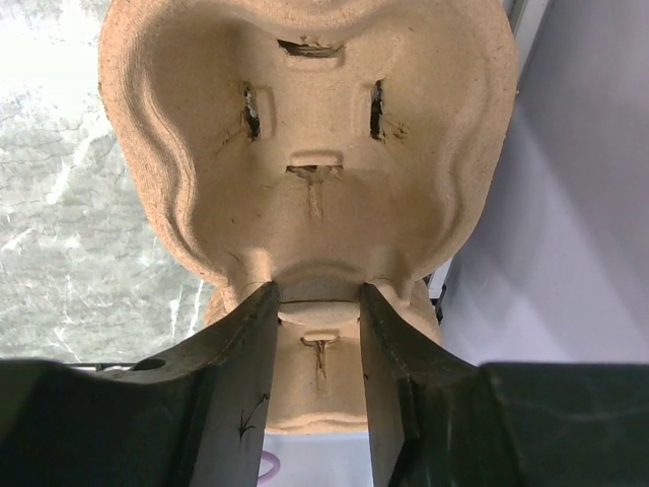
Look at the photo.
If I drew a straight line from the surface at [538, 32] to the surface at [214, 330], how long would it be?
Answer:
~18.0 cm
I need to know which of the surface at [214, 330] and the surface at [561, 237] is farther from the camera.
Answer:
the surface at [561, 237]
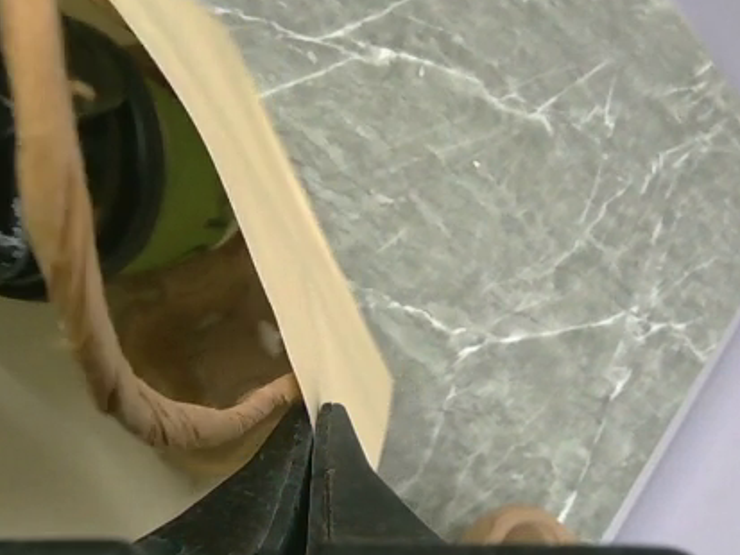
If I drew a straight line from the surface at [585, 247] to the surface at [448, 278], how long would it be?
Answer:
~13.0 cm
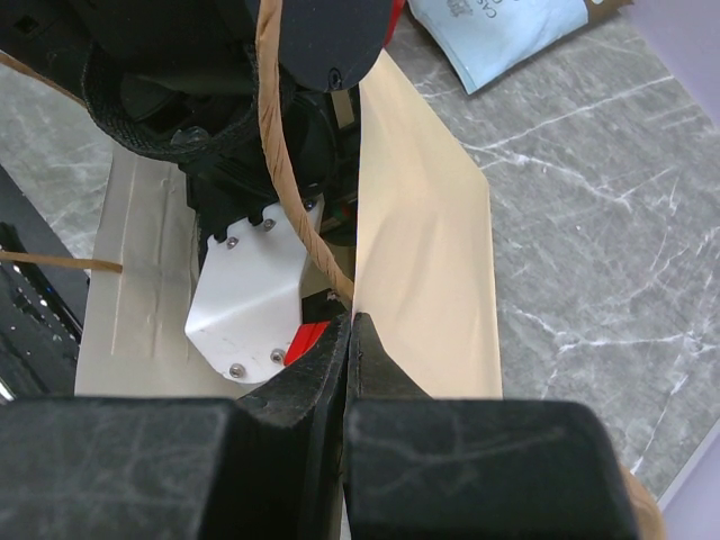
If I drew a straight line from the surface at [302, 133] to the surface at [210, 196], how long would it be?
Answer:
~5.9 cm
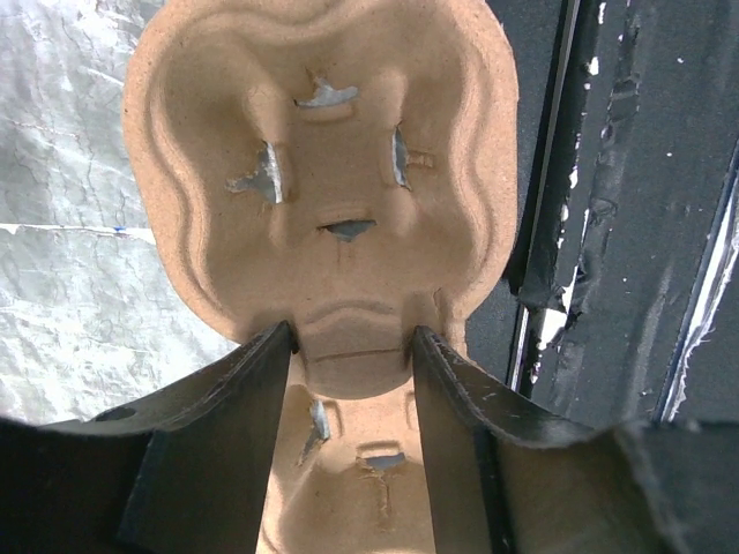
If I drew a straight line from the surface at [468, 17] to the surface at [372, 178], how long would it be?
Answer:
~5.9 cm
